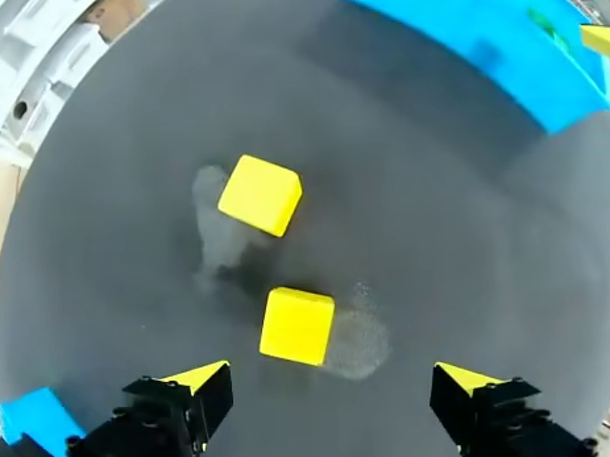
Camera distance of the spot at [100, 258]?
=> Close to 16.0 centimetres.
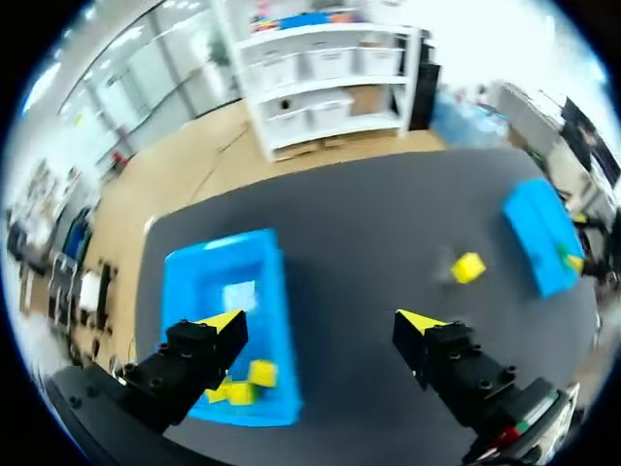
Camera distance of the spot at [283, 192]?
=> Close to 36.5 centimetres.
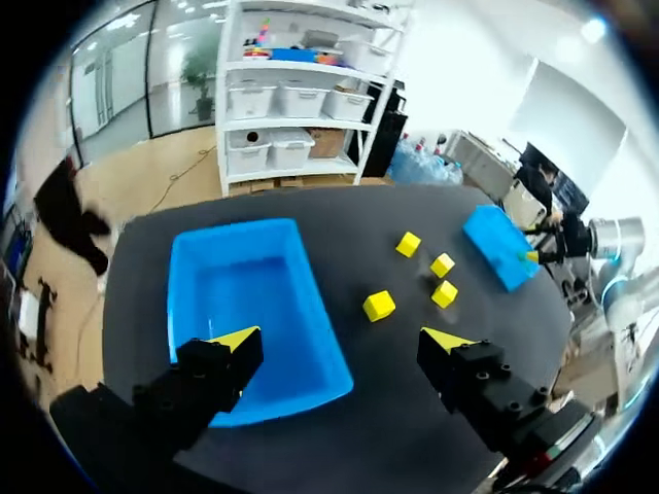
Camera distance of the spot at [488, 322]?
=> Close to 33.8 centimetres.
